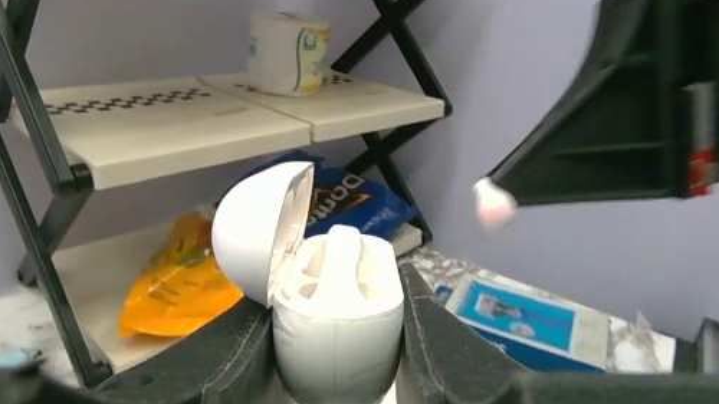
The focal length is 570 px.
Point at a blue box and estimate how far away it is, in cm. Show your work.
Location: (552, 335)
Edge pixels: (451, 298), (607, 356)
Apparent size = √((607 - 451)² + (356 - 298)²) = 166 px
Physical size ≈ 18.8 cm
Depth = focal length · physical size / apparent size = 570 · 18.8 / 166 = 64.6 cm
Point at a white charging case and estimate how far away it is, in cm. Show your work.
Location: (331, 289)
Edge pixels: (262, 172), (380, 399)
Apparent size = √((380 - 262)² + (399 - 172)²) = 256 px
Physical size ≈ 5.0 cm
Depth = focal length · physical size / apparent size = 570 · 5.0 / 256 = 11.1 cm
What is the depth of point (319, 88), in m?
0.757
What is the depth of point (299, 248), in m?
0.119
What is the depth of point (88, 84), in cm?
67.6
